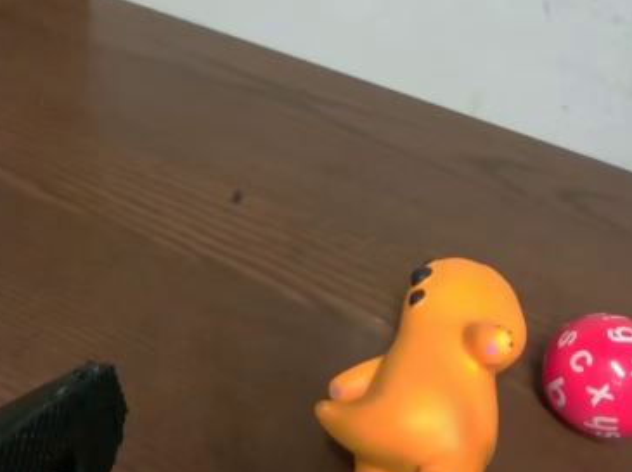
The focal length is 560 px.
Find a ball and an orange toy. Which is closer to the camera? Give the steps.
Ball: at (605, 370), depth: about 28.1 cm
Orange toy: at (412, 410), depth: about 22.2 cm
Compare the depths: 22.2 < 28.1
Closer to the camera: orange toy
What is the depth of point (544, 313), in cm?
37.9
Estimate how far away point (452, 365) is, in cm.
24.0
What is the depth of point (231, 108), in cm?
51.8
